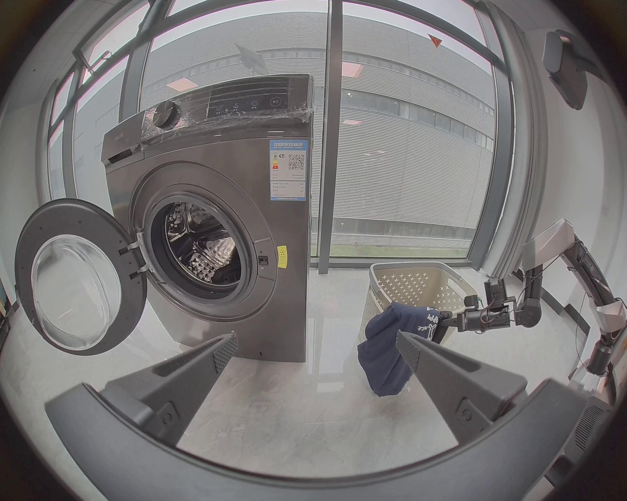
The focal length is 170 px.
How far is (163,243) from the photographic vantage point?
16.24 inches

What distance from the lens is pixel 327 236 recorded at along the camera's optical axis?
1.044m

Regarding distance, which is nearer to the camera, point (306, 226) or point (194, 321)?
point (306, 226)

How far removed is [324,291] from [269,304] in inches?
23.99

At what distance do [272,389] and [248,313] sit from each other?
313 mm

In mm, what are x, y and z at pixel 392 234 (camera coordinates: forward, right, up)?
(1219, 603, 119)

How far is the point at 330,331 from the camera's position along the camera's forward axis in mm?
735

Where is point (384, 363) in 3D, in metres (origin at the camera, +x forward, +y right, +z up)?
(0.402, 0.204, -0.320)

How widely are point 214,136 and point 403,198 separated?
3.898ft

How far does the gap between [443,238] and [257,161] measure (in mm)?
1575

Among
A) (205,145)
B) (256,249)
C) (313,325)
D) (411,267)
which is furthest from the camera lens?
(313,325)

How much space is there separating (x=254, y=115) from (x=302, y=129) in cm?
8.6

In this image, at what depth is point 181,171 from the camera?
0.927 ft

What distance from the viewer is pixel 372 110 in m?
0.828

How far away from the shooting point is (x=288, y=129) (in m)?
0.253

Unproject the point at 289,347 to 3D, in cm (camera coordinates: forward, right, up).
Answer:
(52.5, -7.9, -33.1)

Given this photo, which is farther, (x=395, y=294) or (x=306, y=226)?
(x=395, y=294)

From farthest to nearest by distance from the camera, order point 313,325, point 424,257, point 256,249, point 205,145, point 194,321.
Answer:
1. point 424,257
2. point 313,325
3. point 194,321
4. point 256,249
5. point 205,145

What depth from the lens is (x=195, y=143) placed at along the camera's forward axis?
253mm

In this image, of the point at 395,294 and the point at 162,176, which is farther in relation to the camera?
the point at 395,294

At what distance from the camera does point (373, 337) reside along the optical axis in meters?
0.441

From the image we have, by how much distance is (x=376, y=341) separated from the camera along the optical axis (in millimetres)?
430

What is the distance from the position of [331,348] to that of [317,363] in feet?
0.304
